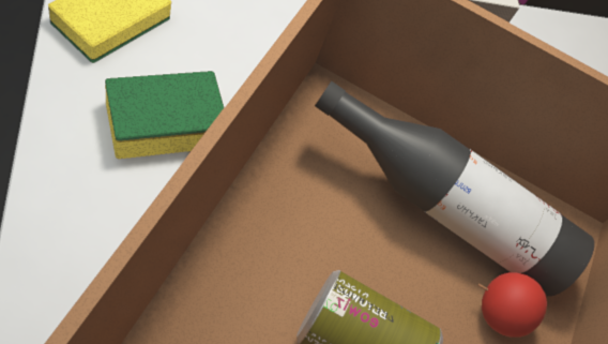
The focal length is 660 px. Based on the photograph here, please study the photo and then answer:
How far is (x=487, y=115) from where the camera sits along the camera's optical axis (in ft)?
2.378

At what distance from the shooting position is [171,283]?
603 mm

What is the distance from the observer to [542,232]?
2.084 ft

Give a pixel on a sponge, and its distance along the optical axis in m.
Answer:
(161, 111), 0.653 m

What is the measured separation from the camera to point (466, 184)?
630 mm

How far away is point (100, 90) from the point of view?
2.283 ft

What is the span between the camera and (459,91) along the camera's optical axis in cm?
71.8

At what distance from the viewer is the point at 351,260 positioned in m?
0.660

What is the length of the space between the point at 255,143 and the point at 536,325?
12.72 inches

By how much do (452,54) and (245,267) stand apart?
302 millimetres

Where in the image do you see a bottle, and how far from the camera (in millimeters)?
(468, 195), 631 millimeters

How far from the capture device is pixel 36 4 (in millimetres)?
1782

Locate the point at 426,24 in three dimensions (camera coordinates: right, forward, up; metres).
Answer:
(0.123, 0.675, 0.148)

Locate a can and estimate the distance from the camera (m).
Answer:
(370,338), 0.547 m

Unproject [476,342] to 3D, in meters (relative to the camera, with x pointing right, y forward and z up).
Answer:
(0.169, 0.647, -0.166)
